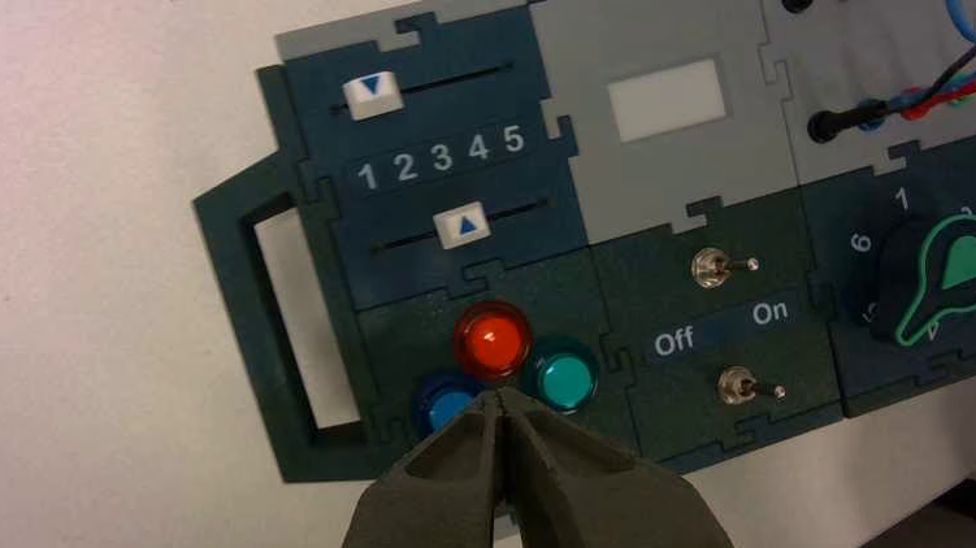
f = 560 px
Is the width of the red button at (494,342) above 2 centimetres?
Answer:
yes
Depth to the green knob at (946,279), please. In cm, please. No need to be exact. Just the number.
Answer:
23
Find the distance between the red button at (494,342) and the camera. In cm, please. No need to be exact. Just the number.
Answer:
22
